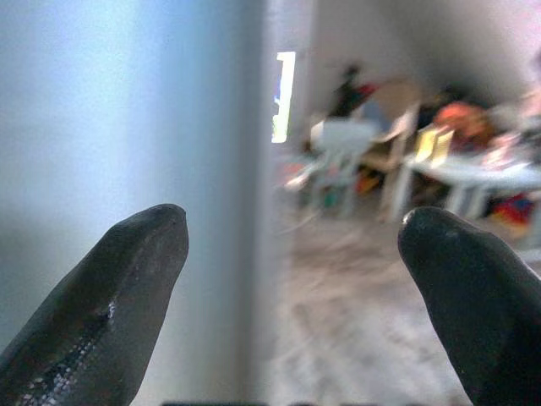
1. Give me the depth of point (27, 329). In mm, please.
58 millimetres
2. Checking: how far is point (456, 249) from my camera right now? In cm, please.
8 centimetres
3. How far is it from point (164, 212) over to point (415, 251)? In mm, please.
69 millimetres
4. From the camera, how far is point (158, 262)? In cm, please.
8 centimetres
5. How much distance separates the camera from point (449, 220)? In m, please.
0.09 metres
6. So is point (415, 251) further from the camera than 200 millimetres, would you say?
no
